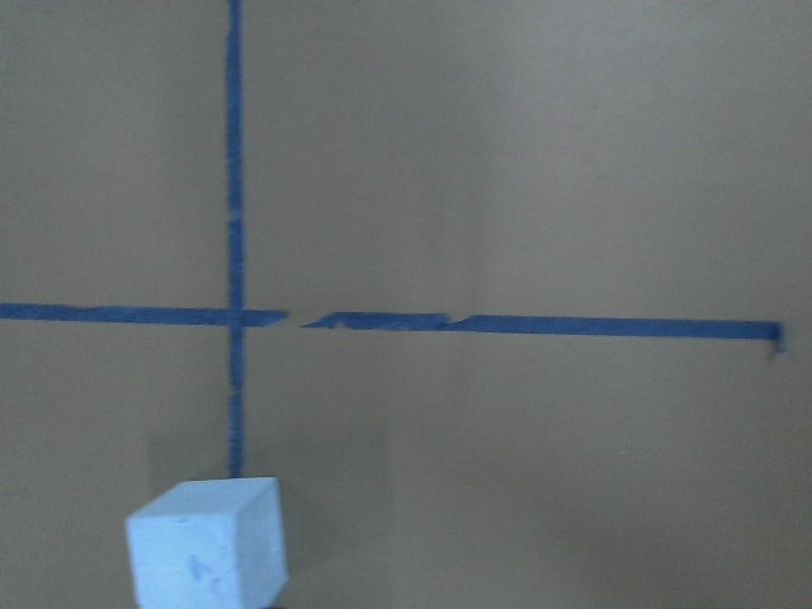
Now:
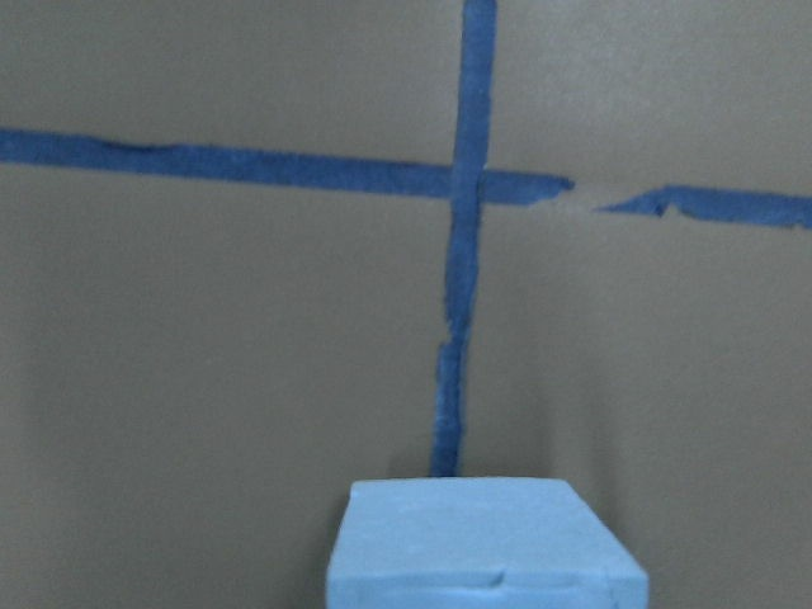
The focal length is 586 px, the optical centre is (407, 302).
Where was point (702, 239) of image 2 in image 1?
[354, 338]
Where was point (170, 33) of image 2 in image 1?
[93, 253]
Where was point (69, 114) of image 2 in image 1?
[51, 296]
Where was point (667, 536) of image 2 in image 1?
[344, 490]
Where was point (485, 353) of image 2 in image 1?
[249, 401]
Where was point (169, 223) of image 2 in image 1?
[99, 345]
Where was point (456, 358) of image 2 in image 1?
[235, 404]
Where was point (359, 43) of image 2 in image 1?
[180, 251]
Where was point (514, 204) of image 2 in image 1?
[259, 326]
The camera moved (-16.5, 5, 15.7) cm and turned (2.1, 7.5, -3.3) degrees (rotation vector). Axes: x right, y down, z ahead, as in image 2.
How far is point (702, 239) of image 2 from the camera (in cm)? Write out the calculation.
Same point in image 1: (354, 338)
Lens distortion: small
With the camera's turn undone = (354, 338) rotated by (-2.1, -7.5, 3.3) degrees = (272, 355)
Shift in x = 272 - 702 = -430 px
Pixels from centre = 272 - 407 = -135 px
Depth = (focal length * move right - pixels from centre * move ahead) / shift = (586 * (-16.5) - (-135) * 15.7) / (-430) = (-9669 - (-2119.5)) / (-430) = -7549.5 / (-430) = 17.6 cm
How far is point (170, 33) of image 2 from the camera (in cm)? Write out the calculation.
Same point in image 1: (93, 253)
Lens distortion: small
With the camera's turn undone = (93, 253) rotated by (-2.1, -7.5, 3.3) degrees = (-9, 250)
Shift in y = 250 - 33 = 217 px
Pixels from centre = 250 - 302 = -52 px
Depth = (focal length * move down - pixels from centre * move ahead) / shift = (586 * 5 - (-52) * 15.7) / 217 = (2930 - (-816.4)) / 217 = 3746.4 / 217 = 17.3 cm
